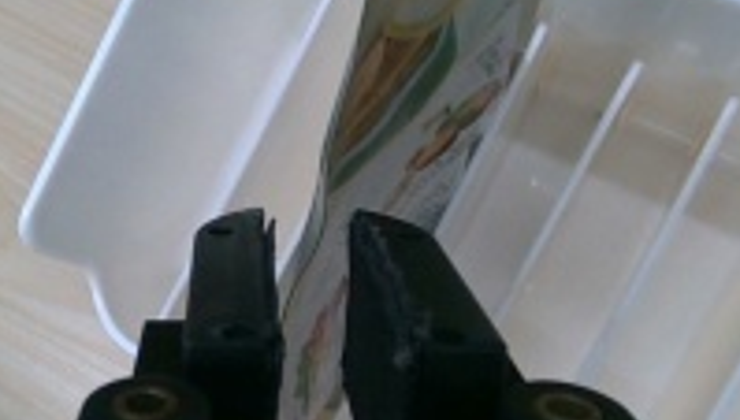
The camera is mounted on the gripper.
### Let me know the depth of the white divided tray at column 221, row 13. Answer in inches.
9.4 inches

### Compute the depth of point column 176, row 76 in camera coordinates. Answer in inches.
9.1 inches

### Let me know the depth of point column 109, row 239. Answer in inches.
9.2 inches

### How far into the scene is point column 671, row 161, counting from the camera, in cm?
25.6 centimetres

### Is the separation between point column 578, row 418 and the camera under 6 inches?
yep

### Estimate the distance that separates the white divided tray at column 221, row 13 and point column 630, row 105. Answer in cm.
12.1 centimetres

